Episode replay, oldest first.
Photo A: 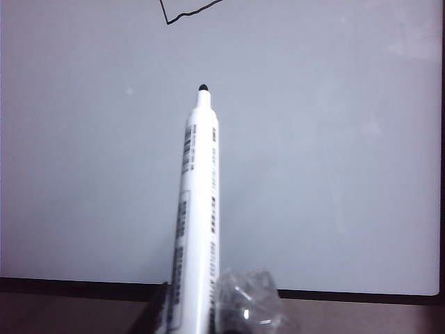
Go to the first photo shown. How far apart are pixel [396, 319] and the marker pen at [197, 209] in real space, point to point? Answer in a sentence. My estimate is 416 millimetres.
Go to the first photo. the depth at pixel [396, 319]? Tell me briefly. About 405 millimetres.
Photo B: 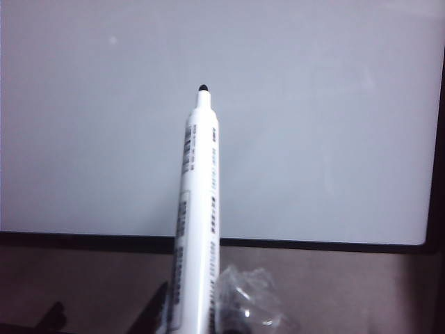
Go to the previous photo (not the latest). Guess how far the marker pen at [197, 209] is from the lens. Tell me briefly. 107 millimetres from the camera.
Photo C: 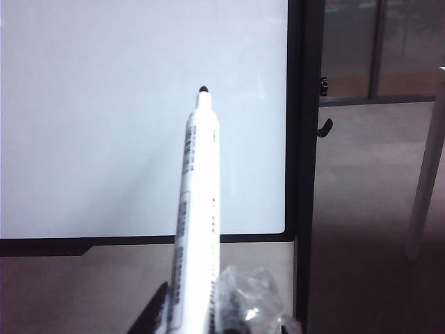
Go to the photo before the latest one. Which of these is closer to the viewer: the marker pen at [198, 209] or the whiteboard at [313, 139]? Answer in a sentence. Pretty sure it's the marker pen.
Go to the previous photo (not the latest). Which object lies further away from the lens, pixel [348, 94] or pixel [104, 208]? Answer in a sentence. Pixel [104, 208] is the more distant one.
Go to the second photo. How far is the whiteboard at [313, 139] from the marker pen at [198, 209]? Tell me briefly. ~310 millimetres
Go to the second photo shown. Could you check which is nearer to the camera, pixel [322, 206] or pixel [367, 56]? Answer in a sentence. Pixel [367, 56] is nearer.
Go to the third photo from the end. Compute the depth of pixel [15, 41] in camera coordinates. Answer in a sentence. The depth is 440 millimetres.
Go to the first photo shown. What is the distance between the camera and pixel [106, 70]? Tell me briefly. Close to 421 millimetres.
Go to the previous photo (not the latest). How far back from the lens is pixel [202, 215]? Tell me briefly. Looks like 104 millimetres.
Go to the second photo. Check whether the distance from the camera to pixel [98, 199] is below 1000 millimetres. Yep.
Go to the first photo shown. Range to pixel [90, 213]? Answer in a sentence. It's roughly 545 millimetres from the lens.
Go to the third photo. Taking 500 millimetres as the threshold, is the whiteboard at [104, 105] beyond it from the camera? Nope.
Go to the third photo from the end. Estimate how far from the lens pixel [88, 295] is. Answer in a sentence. It's about 593 millimetres away.
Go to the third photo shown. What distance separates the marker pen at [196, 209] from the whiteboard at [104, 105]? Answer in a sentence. My estimate is 347 millimetres.
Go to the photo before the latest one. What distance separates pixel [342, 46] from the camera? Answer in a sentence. The camera is 330 millimetres from pixel [342, 46].
